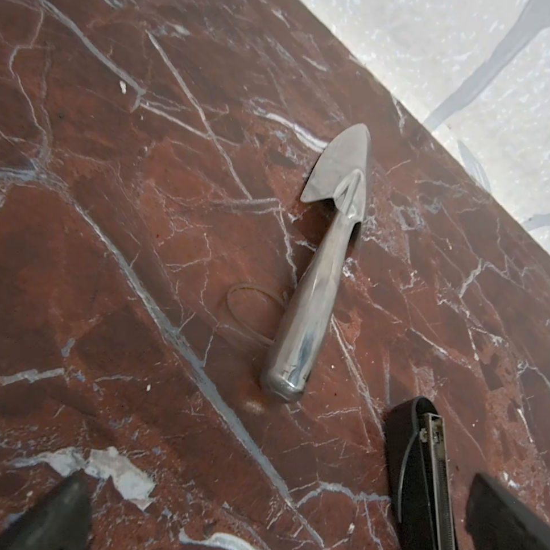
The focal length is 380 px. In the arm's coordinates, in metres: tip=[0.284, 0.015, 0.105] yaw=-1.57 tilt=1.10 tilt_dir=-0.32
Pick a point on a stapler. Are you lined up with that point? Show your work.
Stapler: pixel (419, 472)
Going straight down, the gripper lands at: (153, 512)
Offset right in the image ≈ 0.145 m
Offset up in the image ≈ 0.019 m
Image right, in the arm's axes = (cos(yaw), sin(yaw)) = (cos(-1.57), sin(-1.57)) = (0.001, -1.000)
Image up, in the arm's axes = (-sin(yaw), cos(yaw)) = (1.000, 0.001)
Move = offset right * image right + offset up * image up = 0.145 * (0.001, -1.000) + 0.019 * (1.000, 0.001) = (0.019, -0.145) m
New position = tip + move = (0.284, 0.015) + (0.019, -0.145) = (0.303, -0.130) m
Distance to move = sqrt(0.019^2 + (-0.145)^2) = 0.146 m
Lined up (within 0.02 m)? 0.146 >= 0.02, so no
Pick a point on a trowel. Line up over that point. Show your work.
Trowel: pixel (323, 270)
Going straight down, the gripper lands at: (153, 512)
Offset right in the image ≈ 0.076 m
Offset up in the image ≈ 0.121 m
Image right, in the arm's axes = (cos(yaw), sin(yaw)) = (cos(-1.57), sin(-1.57)) = (0.001, -1.000)
Image up, in the arm's axes = (-sin(yaw), cos(yaw)) = (1.000, 0.001)
Move = offset right * image right + offset up * image up = 0.076 * (0.001, -1.000) + 0.121 * (1.000, 0.001) = (0.121, -0.076) m
New position = tip + move = (0.284, 0.015) + (0.121, -0.076) = (0.405, -0.061) m
Distance to move = sqrt(0.121^2 + (-0.076)^2) = 0.143 m
Lined up to begin with (within 0.02 m)? 0.143 >= 0.02, so no
